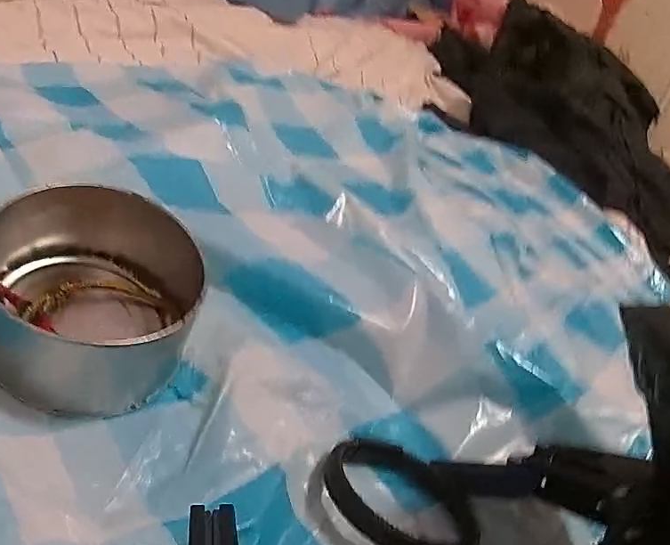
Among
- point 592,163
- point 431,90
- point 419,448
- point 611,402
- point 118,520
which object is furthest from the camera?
point 431,90

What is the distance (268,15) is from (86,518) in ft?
3.331

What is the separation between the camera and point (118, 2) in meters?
0.703

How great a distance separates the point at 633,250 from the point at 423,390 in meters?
0.707

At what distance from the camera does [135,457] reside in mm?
196

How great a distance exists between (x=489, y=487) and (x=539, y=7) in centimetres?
118.3

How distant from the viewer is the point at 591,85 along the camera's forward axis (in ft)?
3.322

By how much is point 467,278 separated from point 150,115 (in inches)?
11.51

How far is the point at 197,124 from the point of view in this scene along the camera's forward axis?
0.416m

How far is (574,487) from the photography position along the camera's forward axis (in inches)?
8.93

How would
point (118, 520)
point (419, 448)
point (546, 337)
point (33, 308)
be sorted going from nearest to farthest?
point (118, 520)
point (33, 308)
point (419, 448)
point (546, 337)

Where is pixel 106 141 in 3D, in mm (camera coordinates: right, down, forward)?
(-144, -92, 335)

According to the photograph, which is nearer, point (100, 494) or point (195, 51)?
point (100, 494)

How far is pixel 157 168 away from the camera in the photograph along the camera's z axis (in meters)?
0.328

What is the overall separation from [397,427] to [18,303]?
0.196m

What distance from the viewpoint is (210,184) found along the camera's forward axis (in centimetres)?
35.7

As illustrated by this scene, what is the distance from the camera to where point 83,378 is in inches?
7.29

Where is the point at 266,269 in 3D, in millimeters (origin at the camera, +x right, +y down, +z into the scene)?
(-37, -2, 296)

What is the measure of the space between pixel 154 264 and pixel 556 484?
220mm

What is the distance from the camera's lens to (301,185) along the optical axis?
1.453 feet

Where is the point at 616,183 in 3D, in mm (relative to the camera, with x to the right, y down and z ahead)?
(513, -179, 896)

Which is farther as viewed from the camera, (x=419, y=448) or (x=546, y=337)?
(x=546, y=337)

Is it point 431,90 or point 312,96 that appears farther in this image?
point 431,90
